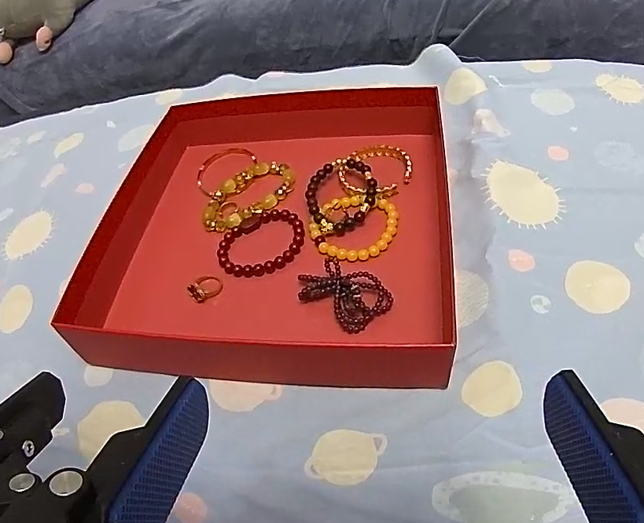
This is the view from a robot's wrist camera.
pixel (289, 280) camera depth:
13 inches
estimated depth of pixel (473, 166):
14 inches
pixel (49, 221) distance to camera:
17 inches
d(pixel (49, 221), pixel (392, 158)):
13 inches
